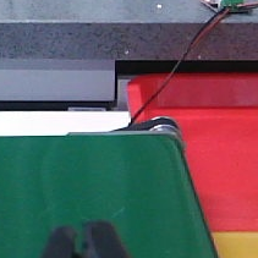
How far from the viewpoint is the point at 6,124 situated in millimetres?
575

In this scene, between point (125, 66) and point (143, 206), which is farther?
point (125, 66)

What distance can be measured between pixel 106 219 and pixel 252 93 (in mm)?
315

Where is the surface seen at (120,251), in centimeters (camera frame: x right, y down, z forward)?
(-0.1, 2.0, 10.1)

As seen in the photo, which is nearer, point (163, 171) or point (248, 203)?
point (163, 171)

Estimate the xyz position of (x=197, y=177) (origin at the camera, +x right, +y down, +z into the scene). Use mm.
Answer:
(55, 39, 495)

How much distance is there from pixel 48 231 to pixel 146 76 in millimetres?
301

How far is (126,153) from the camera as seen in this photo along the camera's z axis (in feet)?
1.267

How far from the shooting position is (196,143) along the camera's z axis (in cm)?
54.4

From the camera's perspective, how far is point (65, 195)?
1.124 feet

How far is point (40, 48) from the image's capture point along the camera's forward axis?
1.835ft

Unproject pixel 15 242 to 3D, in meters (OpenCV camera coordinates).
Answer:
(-0.058, 0.058, 0.303)

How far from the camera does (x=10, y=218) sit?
1.056 ft

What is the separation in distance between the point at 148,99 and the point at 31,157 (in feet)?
0.750

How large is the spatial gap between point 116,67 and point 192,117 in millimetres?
88

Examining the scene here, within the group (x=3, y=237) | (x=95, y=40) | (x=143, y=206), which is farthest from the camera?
(x=95, y=40)

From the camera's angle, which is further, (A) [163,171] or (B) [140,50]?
(B) [140,50]

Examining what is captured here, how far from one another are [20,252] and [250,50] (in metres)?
0.347

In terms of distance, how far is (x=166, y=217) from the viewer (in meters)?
0.328

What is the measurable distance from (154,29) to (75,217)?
0.905 ft

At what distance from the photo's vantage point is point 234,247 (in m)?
0.381

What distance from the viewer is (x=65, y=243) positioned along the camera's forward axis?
0.103 m

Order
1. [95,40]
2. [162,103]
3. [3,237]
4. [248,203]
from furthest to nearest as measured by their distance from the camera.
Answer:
1. [162,103]
2. [95,40]
3. [248,203]
4. [3,237]
